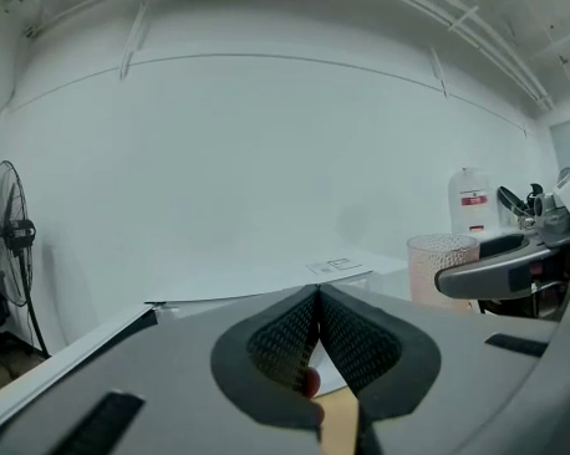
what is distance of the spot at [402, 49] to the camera 999 mm
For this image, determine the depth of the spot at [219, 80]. 872 mm
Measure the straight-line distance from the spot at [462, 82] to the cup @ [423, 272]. 2549 mm
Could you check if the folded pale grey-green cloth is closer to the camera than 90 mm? folded pale grey-green cloth not visible
